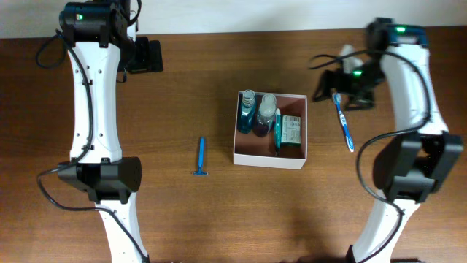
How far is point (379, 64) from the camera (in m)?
0.675
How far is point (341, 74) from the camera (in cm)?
75.9
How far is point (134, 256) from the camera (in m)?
0.643
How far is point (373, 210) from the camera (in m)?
0.630
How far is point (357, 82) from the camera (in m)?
0.729
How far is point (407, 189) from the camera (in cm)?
55.1
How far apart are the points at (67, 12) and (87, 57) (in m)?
0.070
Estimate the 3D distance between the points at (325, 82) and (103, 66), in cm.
48.5
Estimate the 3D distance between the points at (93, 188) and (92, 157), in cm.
7.8
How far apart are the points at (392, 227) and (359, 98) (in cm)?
29.2
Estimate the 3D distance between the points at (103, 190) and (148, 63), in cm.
26.2
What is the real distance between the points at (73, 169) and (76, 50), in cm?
17.3
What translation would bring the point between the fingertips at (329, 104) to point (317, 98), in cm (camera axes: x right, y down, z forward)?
-4.1, -0.9, -4.0
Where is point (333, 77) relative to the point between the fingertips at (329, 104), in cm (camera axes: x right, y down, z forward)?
-1.1, -5.7, -7.4
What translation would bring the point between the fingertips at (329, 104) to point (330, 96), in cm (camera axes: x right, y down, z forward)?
-2.5, -0.9, -9.1
